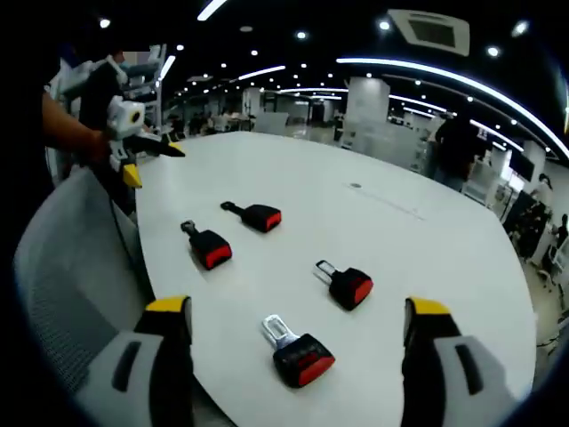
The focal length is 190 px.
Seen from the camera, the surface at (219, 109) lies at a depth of eighteen feet.
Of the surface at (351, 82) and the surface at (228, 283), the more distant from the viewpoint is the surface at (351, 82).
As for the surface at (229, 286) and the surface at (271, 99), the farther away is the surface at (271, 99).
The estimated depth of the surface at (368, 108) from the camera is thirteen feet.
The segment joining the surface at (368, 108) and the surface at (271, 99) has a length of eleven feet.
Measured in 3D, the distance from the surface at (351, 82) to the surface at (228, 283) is nineteen feet.
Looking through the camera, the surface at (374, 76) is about thirteen feet away.
